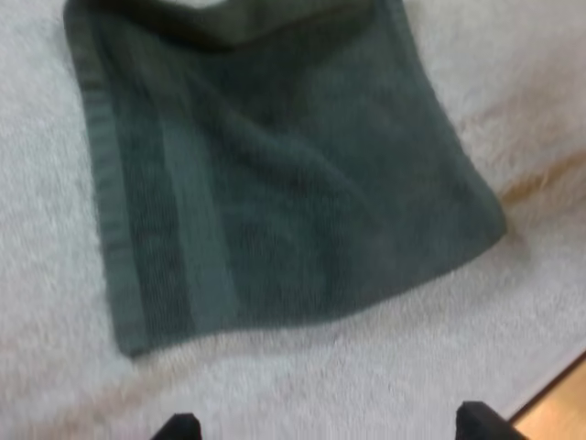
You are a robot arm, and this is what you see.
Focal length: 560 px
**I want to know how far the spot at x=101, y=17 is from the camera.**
36.2 centimetres.

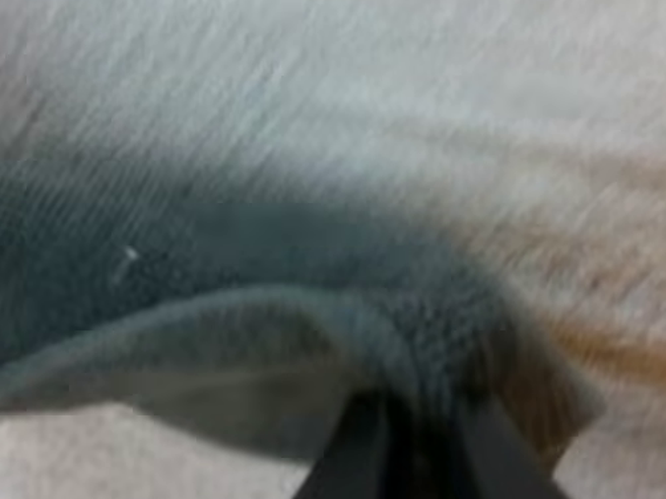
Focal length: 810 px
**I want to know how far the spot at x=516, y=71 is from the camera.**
32.0 centimetres.

